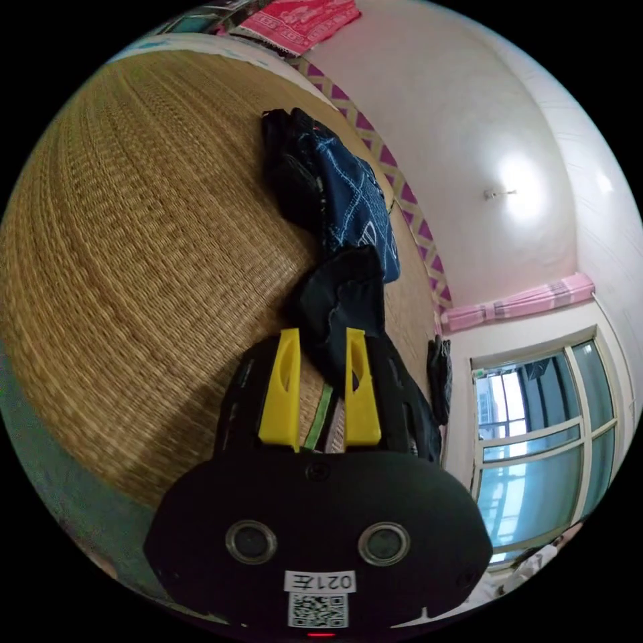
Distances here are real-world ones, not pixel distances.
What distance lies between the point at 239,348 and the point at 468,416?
1.764 m

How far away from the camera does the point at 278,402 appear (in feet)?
0.243

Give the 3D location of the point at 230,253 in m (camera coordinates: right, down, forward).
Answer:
(-0.077, -0.059, 0.134)

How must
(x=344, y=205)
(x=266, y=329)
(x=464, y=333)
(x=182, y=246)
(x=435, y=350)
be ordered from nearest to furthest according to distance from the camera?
(x=182, y=246)
(x=266, y=329)
(x=344, y=205)
(x=435, y=350)
(x=464, y=333)

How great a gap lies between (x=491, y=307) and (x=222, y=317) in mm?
2319

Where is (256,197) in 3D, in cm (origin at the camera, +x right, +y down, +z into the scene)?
(-7.3, -13.6, 16.4)

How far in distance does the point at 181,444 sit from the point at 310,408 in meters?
0.112

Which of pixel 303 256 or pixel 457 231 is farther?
pixel 457 231

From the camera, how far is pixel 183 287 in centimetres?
10.1

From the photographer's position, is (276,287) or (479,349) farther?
(479,349)

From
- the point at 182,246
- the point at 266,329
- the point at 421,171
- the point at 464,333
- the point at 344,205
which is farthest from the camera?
the point at 464,333

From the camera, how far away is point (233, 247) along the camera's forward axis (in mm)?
137

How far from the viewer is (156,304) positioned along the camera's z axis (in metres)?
0.086

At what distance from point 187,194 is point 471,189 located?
2.052 meters

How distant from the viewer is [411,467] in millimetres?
46

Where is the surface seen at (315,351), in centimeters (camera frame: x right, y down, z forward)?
(-1.0, 2.3, 17.8)

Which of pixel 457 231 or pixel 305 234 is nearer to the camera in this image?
pixel 305 234

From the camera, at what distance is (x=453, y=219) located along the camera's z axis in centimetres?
137.1

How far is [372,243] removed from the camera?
0.861ft

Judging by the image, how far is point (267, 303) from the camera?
0.512 feet

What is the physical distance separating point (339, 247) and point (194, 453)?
9.24 inches

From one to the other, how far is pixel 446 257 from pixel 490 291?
688mm

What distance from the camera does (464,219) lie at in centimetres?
131.6
